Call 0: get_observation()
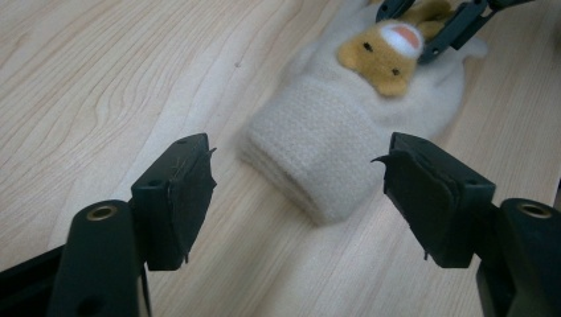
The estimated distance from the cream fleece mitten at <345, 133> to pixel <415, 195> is 0.075 meters.
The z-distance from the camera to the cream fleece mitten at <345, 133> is 0.157 meters.
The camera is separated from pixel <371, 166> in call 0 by 0.164 meters.
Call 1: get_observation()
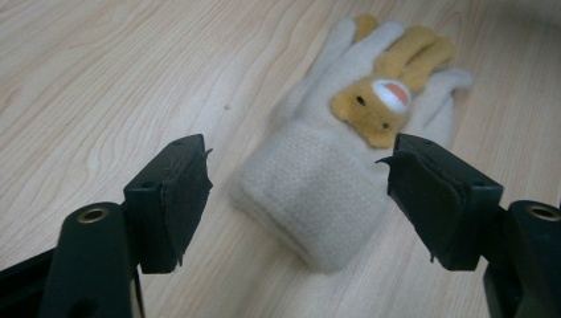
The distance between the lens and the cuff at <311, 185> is 0.149 meters.
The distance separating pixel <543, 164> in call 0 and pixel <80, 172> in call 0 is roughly 0.309 meters.
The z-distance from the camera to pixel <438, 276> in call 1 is 0.174 meters.
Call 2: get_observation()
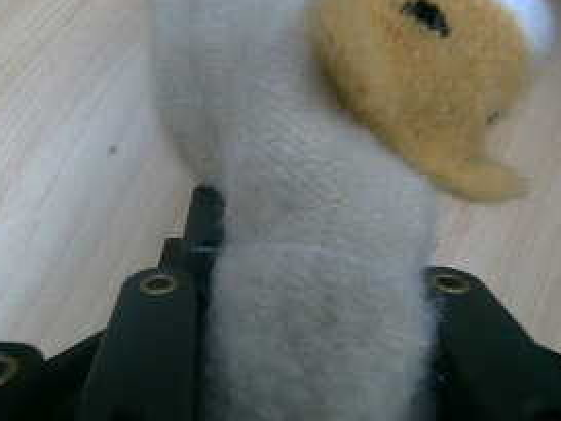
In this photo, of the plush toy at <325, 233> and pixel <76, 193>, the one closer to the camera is the plush toy at <325, 233>.
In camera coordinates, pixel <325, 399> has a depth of 0.065 meters.
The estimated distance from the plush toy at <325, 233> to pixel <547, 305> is 0.185 meters.
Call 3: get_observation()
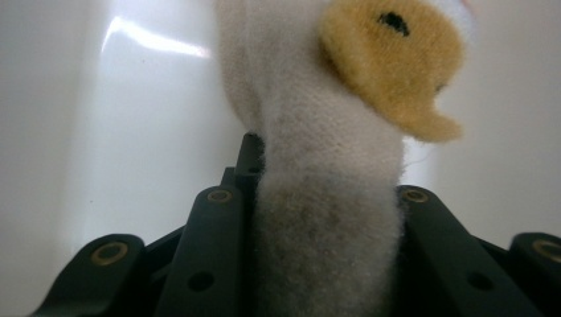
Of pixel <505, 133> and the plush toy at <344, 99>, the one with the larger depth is pixel <505, 133>.
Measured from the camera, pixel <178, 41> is 0.138 meters away.
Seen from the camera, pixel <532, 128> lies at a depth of 0.196 meters.
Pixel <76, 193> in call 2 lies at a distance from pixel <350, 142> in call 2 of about 0.141 meters.
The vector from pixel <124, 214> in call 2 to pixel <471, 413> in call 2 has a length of 0.154 meters.
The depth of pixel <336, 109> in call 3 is 0.074 meters.
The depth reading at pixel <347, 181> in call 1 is 0.148 meters.
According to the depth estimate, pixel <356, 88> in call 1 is 0.158 meters from the camera.
